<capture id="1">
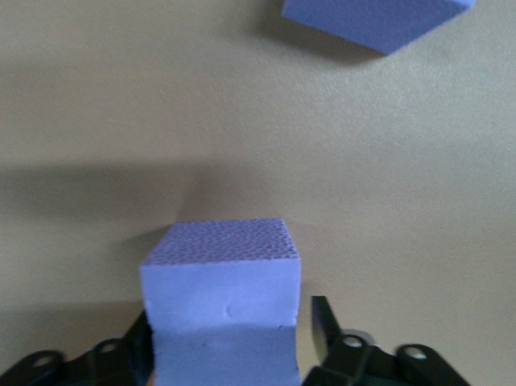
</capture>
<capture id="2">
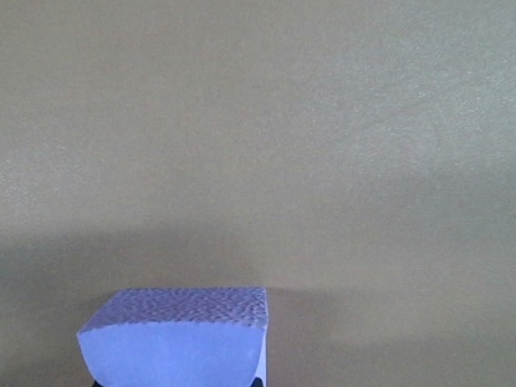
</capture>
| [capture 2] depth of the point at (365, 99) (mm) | 198 |
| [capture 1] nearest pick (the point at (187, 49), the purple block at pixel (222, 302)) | purple block at pixel (222, 302) |
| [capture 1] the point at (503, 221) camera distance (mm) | 180 |
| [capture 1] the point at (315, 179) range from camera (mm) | 170 |
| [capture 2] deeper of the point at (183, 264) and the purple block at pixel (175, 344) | point at (183, 264) |
